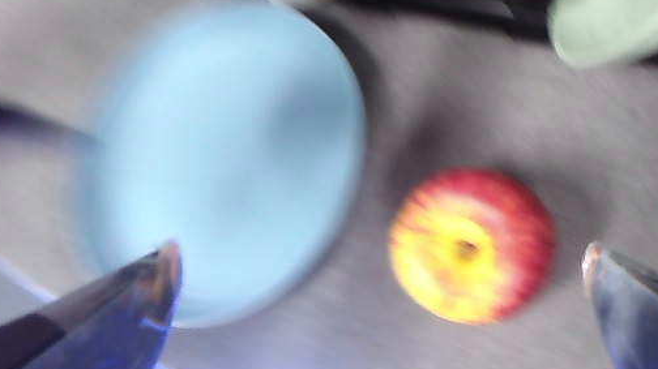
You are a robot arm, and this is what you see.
(1) If the blue plate at x=227, y=154 were knocked straight sideways toward the closer of the photo's left and right edges, which edge would it head for, right or left?
Solution: left
(2) For the apple at x=471, y=236 to come early in a sideways sweep across the picture, which side should the sweep start on, left or right?
Solution: right
